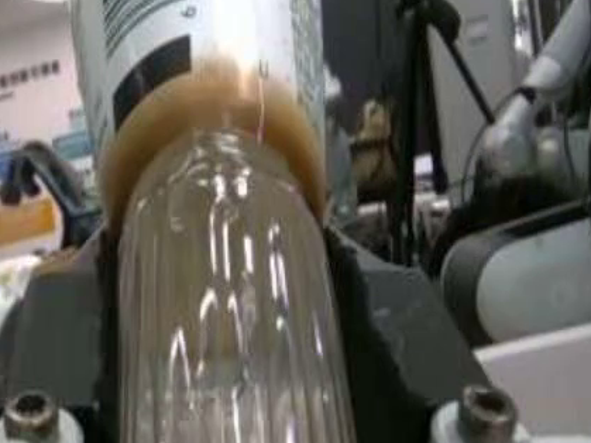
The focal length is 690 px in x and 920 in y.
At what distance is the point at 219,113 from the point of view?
12.3 centimetres

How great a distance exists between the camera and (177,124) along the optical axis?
12.3 centimetres

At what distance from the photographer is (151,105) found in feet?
0.41

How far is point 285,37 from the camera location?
0.13 metres
